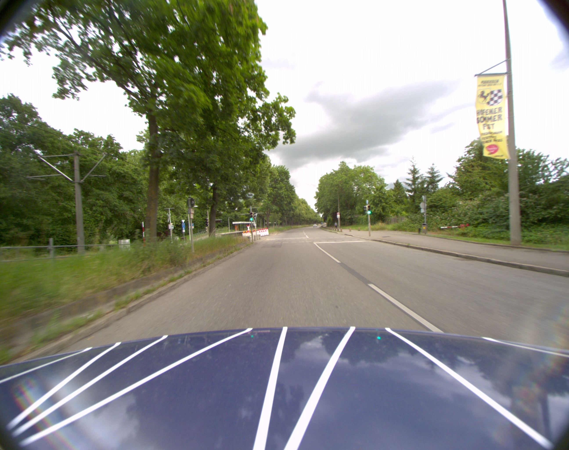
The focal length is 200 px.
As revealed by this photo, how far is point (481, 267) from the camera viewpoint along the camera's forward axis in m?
7.19

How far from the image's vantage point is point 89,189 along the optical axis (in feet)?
76.4

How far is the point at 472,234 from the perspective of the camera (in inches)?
694

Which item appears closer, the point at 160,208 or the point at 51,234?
the point at 51,234

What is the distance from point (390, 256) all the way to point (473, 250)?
381 centimetres

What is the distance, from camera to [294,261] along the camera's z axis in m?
9.68

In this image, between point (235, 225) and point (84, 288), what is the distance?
56913 mm

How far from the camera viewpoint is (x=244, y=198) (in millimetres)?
17506

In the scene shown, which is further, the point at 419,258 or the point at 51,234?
the point at 51,234

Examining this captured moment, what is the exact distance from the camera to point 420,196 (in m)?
26.0

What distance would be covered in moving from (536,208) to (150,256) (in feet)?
81.9

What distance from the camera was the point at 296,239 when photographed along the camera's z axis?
23697 mm

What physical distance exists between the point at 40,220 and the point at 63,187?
10.1ft

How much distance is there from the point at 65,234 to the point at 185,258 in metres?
20.9

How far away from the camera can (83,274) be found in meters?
4.07

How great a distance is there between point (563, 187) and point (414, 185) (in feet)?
45.5

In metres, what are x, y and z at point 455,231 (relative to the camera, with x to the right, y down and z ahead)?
(16.80, 0.46, 19.75)

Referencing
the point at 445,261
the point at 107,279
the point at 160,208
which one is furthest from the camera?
the point at 160,208

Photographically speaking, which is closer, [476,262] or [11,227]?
[476,262]

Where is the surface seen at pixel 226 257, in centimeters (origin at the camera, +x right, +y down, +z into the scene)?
(-299, 151, 1006)

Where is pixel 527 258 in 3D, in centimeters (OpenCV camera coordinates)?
(877, 113, 724)

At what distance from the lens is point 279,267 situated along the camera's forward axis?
7.94 meters

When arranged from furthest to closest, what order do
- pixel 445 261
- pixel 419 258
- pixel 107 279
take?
pixel 419 258
pixel 445 261
pixel 107 279
